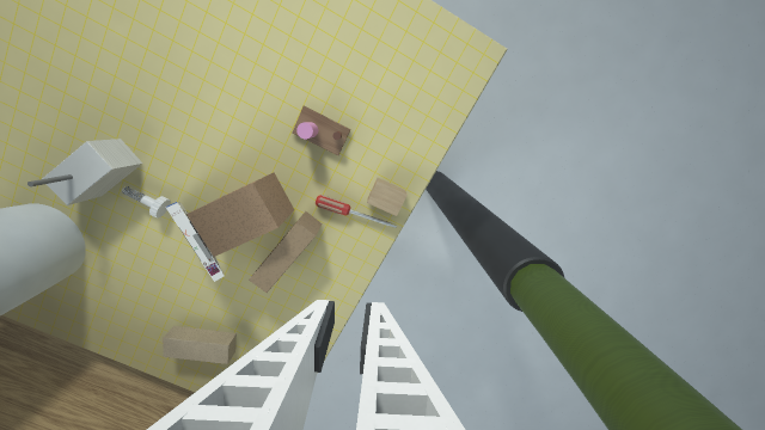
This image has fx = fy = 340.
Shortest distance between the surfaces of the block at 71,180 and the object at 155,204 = 0.013 m
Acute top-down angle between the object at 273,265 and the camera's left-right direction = 49°
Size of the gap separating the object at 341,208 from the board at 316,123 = 0.057 m
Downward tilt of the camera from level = 74°
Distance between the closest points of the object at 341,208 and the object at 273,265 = 0.018 m
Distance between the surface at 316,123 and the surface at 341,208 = 0.115 m
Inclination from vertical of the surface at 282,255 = 90°
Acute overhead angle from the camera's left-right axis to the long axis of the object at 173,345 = 9°
